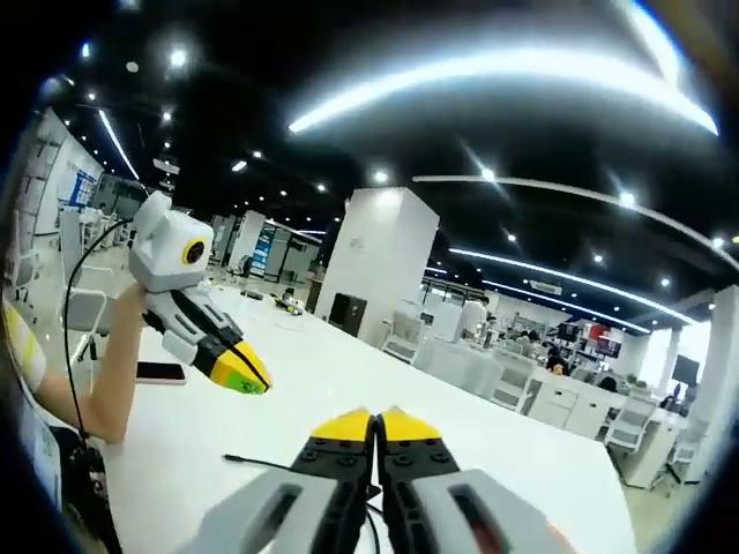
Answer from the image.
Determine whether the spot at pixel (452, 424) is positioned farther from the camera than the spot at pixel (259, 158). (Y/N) N
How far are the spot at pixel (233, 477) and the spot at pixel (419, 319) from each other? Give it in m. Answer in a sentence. The spot at pixel (233, 477) and the spot at pixel (419, 319) sit about 2.51 m from each other.
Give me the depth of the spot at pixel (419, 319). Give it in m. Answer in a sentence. From where the picture was taken, the spot at pixel (419, 319) is about 2.63 m away.
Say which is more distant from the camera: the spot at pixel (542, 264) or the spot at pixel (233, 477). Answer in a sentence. Of the spot at pixel (542, 264) and the spot at pixel (233, 477), the camera is farther from the spot at pixel (542, 264).
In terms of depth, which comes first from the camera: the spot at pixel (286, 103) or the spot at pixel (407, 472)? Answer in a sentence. Weighing the spot at pixel (286, 103) against the spot at pixel (407, 472) for camera distance, the nearer is the spot at pixel (407, 472).
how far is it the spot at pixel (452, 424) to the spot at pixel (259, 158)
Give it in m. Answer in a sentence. distance from the spot at pixel (452, 424) to the spot at pixel (259, 158) is roughly 4.55 m
